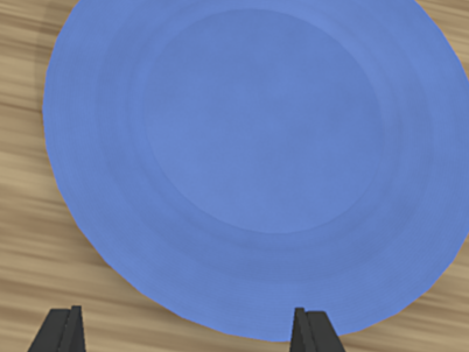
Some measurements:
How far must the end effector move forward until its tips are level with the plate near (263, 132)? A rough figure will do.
about 16 cm
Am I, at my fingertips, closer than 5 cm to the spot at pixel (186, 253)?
no
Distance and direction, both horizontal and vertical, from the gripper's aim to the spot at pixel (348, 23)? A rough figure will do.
9 cm to the right and 3 cm up
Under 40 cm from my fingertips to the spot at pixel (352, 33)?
yes
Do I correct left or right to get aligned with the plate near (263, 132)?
right
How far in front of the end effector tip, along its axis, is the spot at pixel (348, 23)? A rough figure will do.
about 21 cm
